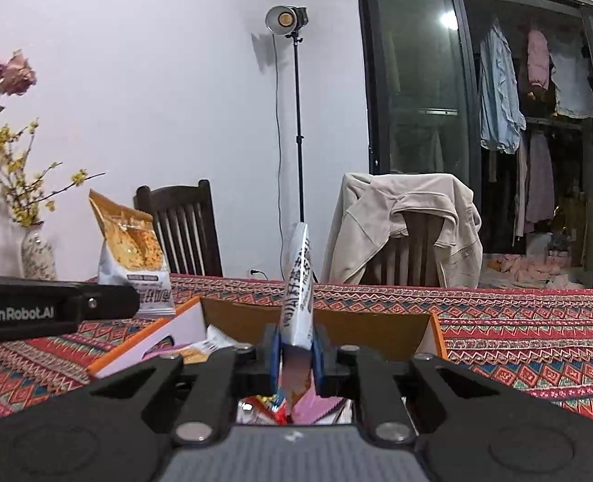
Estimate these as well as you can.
The camera is separated from the spot at 171,184 by 112.8 cm.
Seen from the camera, the spot at 195,168 lies at a depth of 126.5 cm.
The spot at 213,435 has a depth from the camera of 5.3 cm.
